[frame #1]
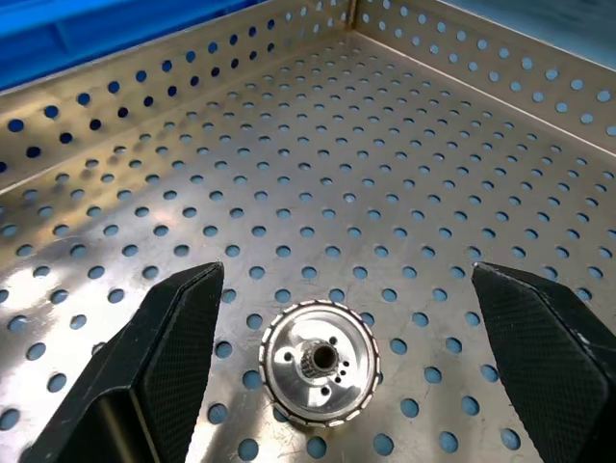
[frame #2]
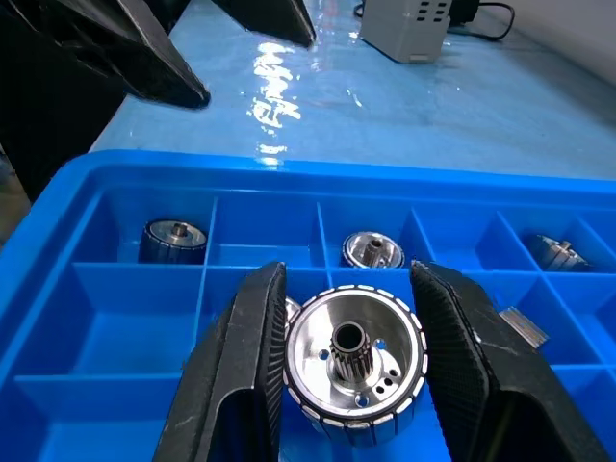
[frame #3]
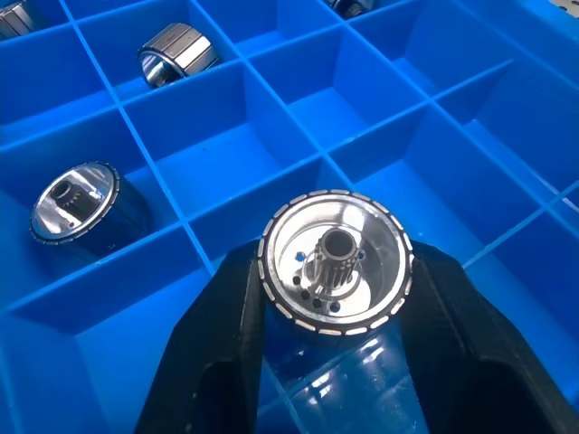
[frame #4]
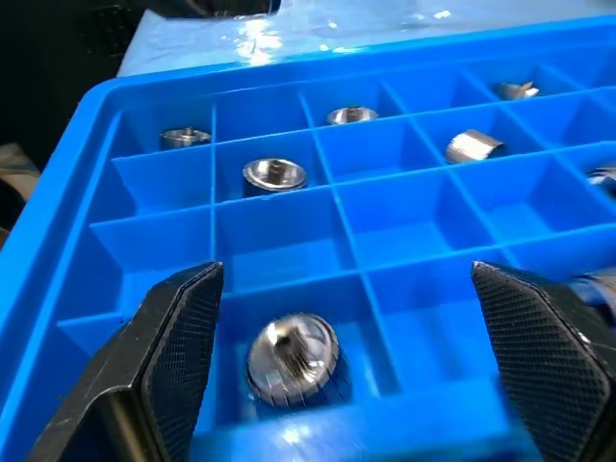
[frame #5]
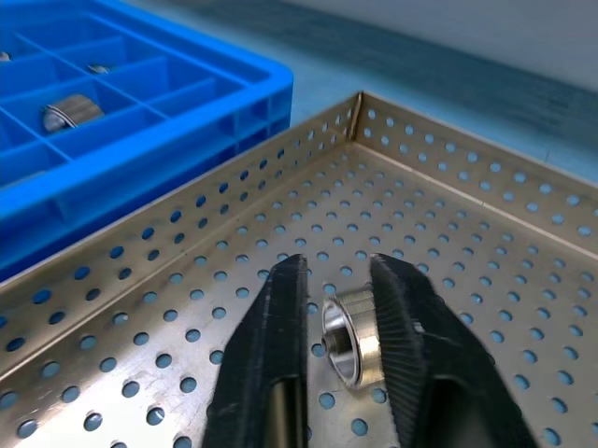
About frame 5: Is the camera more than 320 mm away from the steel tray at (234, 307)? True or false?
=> False.
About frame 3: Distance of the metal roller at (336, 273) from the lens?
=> It's roughly 86 mm from the lens.
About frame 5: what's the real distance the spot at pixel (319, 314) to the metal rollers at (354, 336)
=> About 49 mm apart.
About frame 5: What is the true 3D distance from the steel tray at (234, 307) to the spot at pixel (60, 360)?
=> 74 mm or so.
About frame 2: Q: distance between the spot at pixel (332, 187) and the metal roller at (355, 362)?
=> Somewhere around 115 mm.
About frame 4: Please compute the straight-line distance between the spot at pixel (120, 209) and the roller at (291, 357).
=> It comes to 113 mm.
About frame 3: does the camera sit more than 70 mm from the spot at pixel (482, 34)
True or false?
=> True.
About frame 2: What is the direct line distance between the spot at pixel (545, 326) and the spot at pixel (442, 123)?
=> 258 mm
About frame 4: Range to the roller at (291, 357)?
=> Maybe 130 mm.
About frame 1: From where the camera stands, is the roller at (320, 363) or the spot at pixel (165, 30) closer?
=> The roller at (320, 363), I think.
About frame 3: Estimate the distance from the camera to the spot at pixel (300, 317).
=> Somewhere near 82 mm.
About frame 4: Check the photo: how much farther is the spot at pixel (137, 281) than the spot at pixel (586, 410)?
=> by 104 mm
